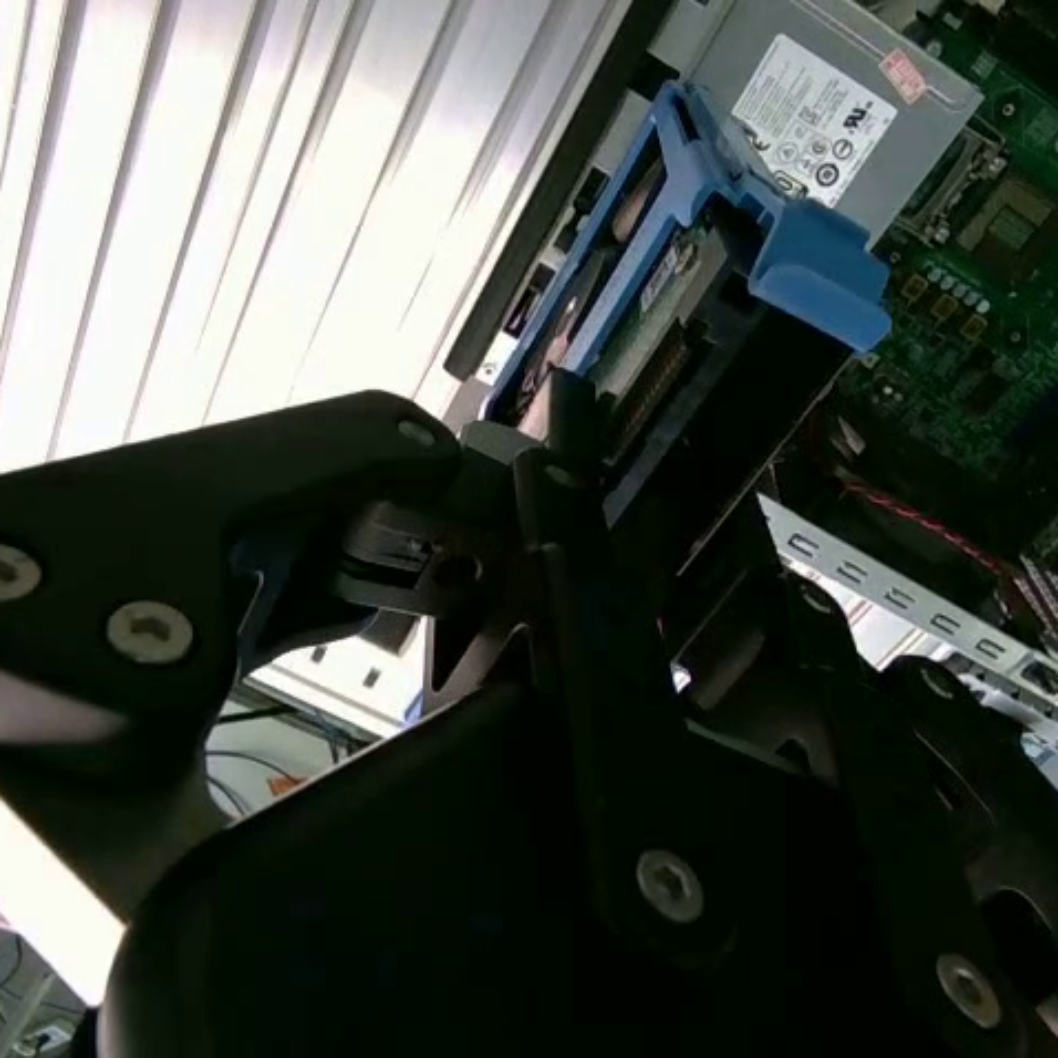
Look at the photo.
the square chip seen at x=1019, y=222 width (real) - 0.04 meters
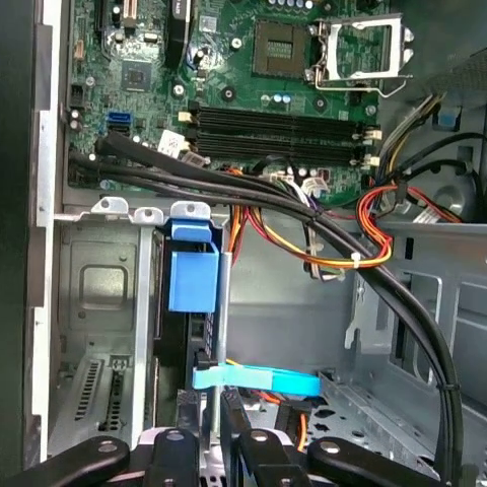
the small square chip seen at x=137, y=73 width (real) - 0.02 meters
